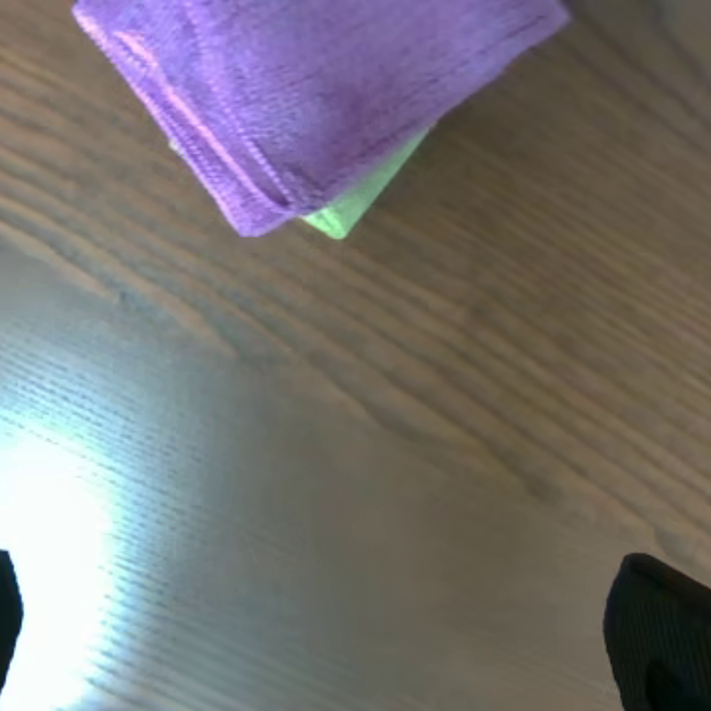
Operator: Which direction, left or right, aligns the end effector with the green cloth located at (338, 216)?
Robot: right
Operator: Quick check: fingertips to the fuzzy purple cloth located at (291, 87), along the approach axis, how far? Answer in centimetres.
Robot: 17.2
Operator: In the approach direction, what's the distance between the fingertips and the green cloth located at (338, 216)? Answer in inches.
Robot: 7.5
